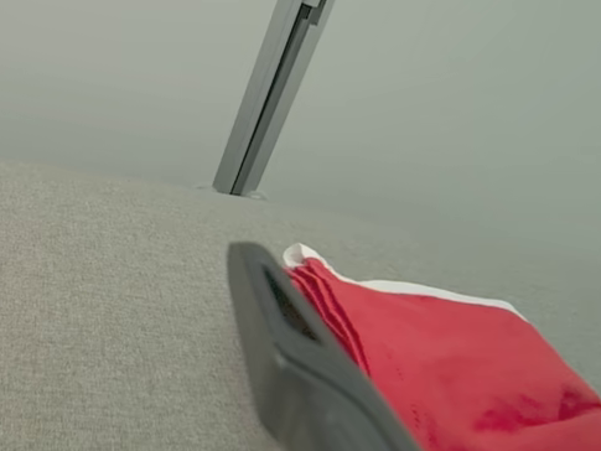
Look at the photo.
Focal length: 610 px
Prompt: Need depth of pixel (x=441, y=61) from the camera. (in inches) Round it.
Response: The camera is 32in from pixel (x=441, y=61).

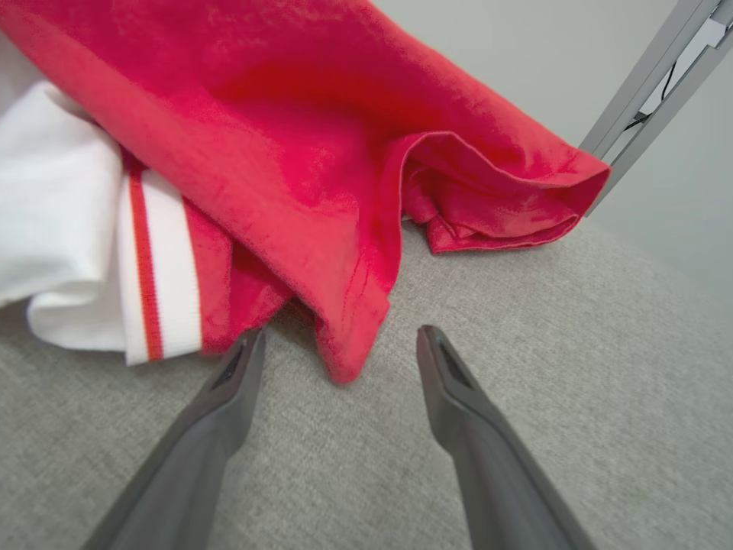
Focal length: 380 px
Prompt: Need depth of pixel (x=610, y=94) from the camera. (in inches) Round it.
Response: The camera is 18in from pixel (x=610, y=94).

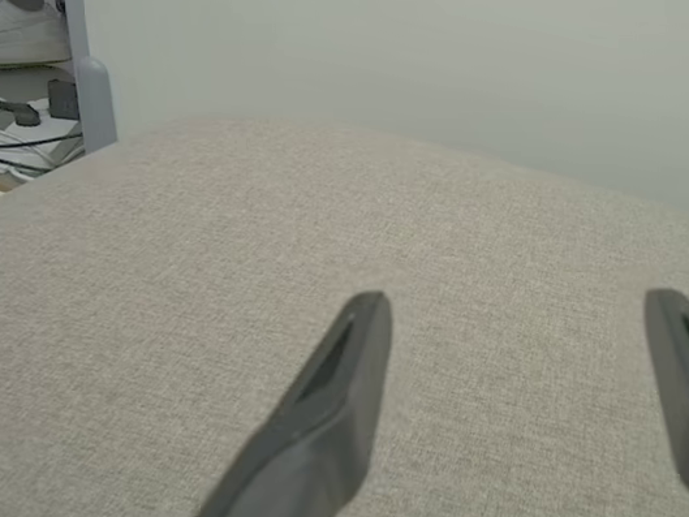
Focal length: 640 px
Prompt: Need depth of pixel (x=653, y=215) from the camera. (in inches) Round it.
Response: The camera is 16in from pixel (x=653, y=215).

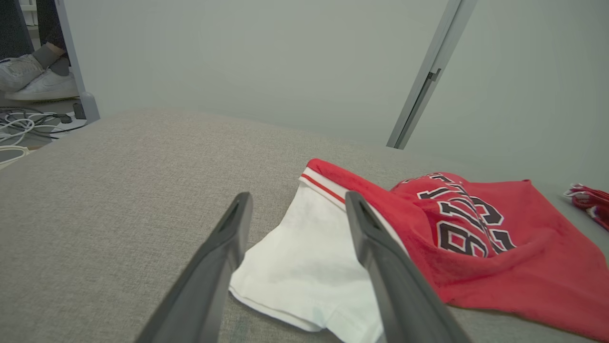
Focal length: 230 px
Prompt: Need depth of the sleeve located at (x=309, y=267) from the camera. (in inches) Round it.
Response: The camera is 7in from the sleeve located at (x=309, y=267).

